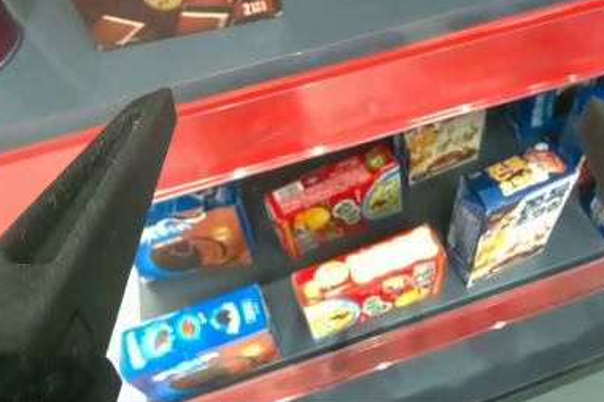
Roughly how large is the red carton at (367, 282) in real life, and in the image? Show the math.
Physical size ≈ 16.3 cm
Endpoints: (302, 307), (445, 254)
Apparent size = sqrt((445 - 302)^2 + (307 - 254)^2) = 153 px
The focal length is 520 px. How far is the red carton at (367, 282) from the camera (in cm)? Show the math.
Depth = focal length * physical size / apparent size = 520 * 16.3 / 153 = 55.4 cm
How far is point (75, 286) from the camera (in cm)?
7.9
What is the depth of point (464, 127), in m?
0.647
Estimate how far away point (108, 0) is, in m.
0.247
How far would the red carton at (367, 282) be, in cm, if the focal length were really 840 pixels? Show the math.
Depth = focal length * physical size / apparent size = 840 * 16.3 / 153 = 89.5 cm
